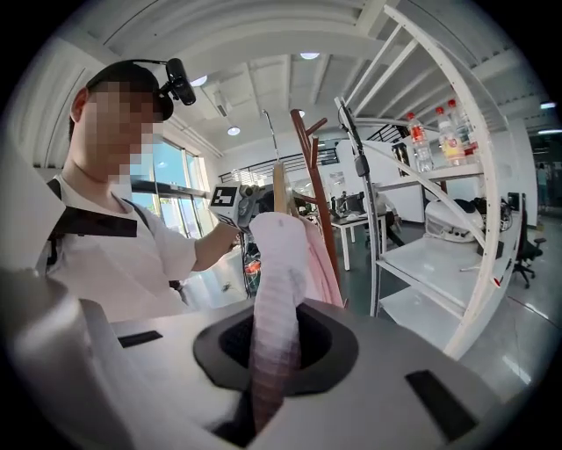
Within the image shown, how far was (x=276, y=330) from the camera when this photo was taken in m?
0.07

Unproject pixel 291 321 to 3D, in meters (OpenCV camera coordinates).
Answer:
(0.007, 0.062, 0.078)

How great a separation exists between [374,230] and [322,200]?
522 mm

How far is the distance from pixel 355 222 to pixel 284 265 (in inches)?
79.57

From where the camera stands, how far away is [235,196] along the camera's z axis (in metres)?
0.26

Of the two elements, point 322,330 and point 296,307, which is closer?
point 322,330

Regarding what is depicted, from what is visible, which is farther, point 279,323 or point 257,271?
point 257,271

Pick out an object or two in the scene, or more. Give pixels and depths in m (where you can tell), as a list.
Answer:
- pink cloth [277, 281]: 0.085 m
- coat rack [312, 167]: 0.363 m
- white tube-frame shelf [430, 132]

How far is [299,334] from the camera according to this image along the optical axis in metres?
0.08

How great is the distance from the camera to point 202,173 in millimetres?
4971

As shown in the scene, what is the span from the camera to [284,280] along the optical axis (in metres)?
0.09

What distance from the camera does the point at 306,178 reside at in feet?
19.86

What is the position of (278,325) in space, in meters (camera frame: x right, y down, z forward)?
(-0.002, 0.062, 0.074)

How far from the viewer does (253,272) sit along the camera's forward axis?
1.77 metres

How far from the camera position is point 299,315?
0.271 ft

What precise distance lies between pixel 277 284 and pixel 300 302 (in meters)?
0.02

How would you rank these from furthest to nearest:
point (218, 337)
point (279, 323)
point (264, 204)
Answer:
point (264, 204), point (279, 323), point (218, 337)

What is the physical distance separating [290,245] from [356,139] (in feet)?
2.64
